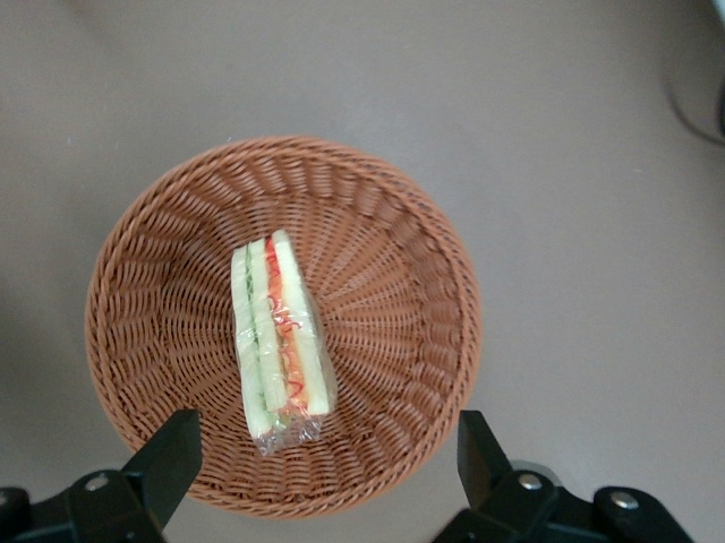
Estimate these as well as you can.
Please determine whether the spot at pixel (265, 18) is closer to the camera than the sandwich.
no
